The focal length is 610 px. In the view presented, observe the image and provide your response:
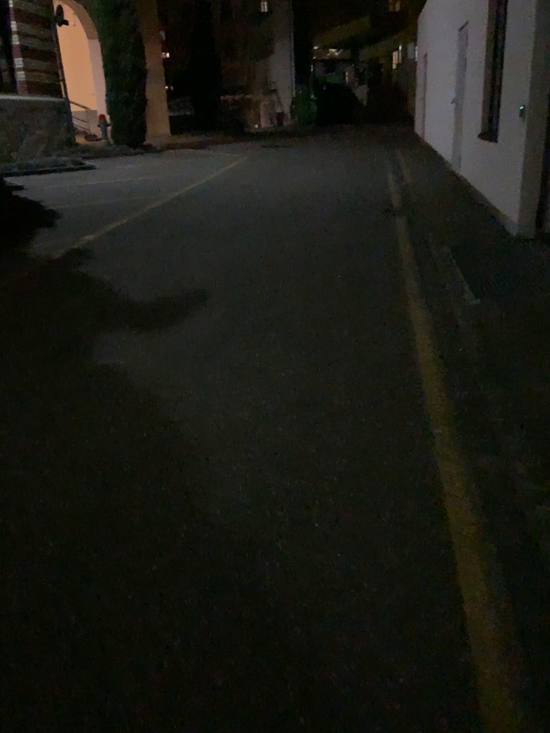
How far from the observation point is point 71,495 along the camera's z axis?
2.27 meters

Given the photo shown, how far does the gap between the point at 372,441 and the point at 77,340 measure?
2034 millimetres

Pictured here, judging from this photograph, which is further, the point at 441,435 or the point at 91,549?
the point at 441,435

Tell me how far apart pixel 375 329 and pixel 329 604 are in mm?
2202

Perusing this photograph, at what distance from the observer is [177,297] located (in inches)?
172

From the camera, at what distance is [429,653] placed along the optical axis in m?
1.59

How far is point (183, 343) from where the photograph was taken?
3600 mm

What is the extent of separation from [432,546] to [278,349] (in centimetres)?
172

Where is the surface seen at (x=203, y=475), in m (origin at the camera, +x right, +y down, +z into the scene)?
(-0.27, 0.45, 2.37)

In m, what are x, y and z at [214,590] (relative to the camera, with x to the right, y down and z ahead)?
(-0.18, 0.69, 1.82)

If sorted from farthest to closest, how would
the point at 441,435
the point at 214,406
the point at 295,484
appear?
the point at 214,406
the point at 441,435
the point at 295,484

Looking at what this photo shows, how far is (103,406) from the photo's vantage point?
9.57ft

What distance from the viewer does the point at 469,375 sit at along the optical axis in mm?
3061

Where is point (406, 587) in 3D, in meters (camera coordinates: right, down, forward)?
(0.39, 0.68, 1.80)

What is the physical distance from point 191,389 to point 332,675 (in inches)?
68.0

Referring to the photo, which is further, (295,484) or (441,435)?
(441,435)

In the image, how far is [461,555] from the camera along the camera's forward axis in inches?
75.4

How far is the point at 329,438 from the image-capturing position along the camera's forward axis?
2594 mm

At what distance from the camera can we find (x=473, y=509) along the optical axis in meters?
2.12

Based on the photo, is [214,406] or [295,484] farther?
[214,406]

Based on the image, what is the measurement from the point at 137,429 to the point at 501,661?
1709 mm

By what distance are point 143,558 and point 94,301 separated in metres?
2.80

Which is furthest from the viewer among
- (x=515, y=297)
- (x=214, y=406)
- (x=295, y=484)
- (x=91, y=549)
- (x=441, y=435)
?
(x=515, y=297)
